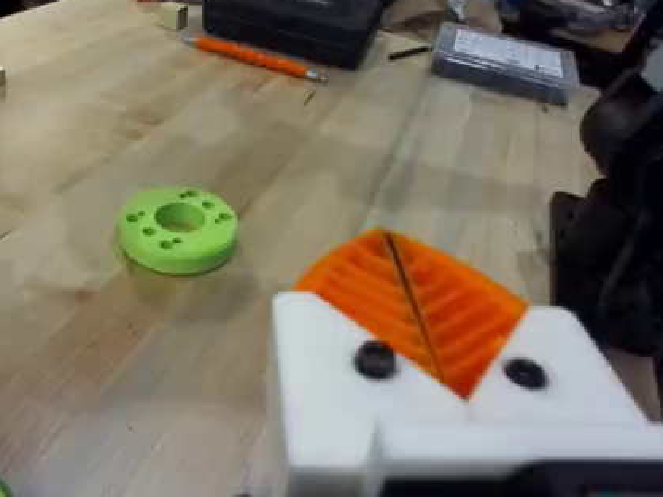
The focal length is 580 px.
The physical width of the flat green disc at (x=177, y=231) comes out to 8.7 cm.
